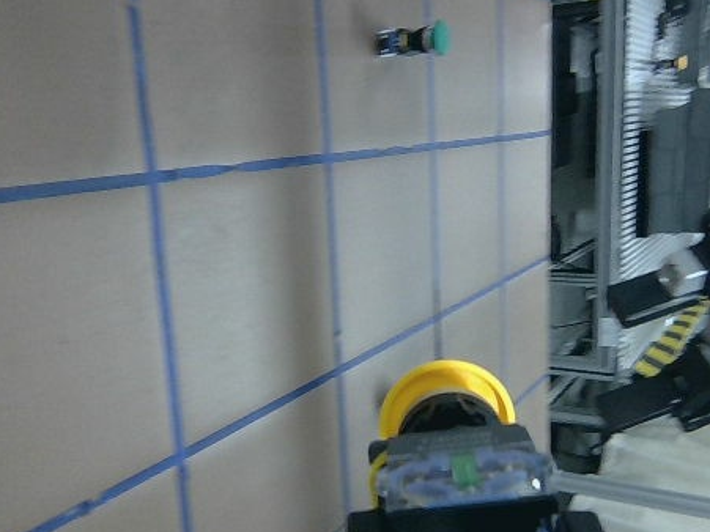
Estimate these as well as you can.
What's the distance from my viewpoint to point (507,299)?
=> Depth: 123.7 cm.
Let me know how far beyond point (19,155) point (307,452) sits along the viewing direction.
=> By about 30.3 cm.
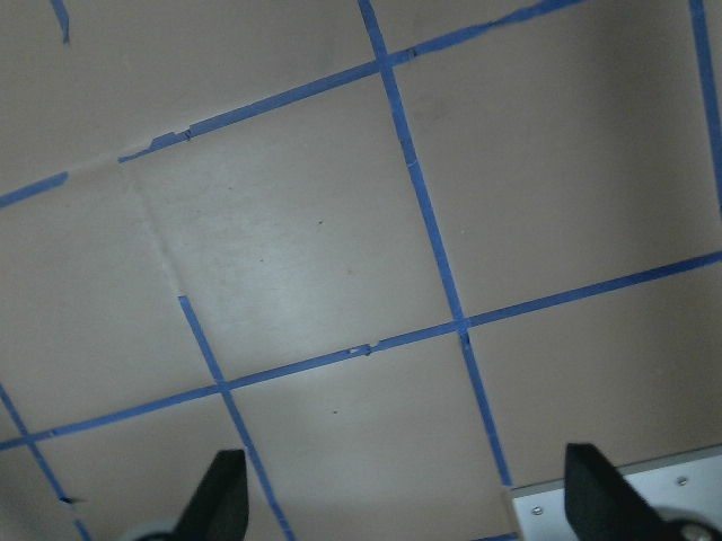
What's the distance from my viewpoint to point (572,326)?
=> Depth: 47.9 cm.
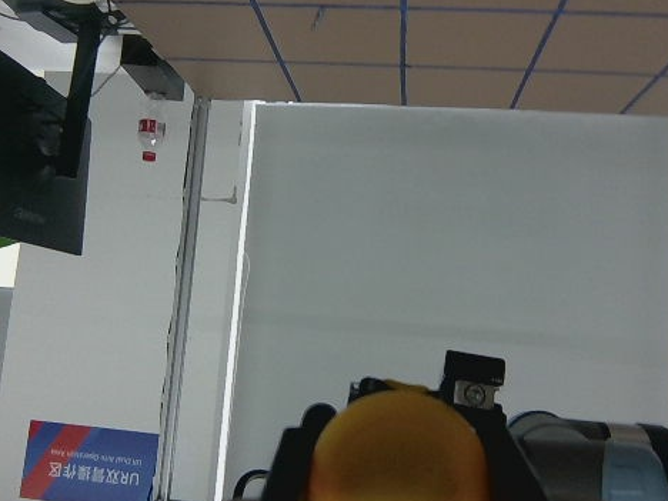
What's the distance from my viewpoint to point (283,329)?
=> Depth: 247.1 cm.
